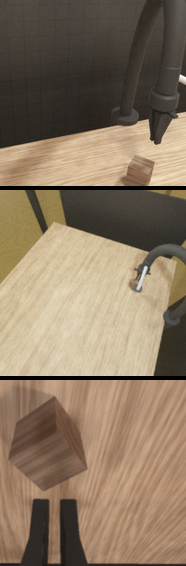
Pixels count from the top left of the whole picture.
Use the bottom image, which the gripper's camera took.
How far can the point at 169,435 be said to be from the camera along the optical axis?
0.25 meters

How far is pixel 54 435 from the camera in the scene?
152mm

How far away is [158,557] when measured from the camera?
475 mm

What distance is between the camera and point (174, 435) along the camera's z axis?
0.832 feet

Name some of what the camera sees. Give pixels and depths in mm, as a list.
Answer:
- block (48, 446): 158 mm

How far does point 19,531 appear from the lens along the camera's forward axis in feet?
1.12

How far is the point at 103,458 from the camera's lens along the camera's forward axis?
260 millimetres
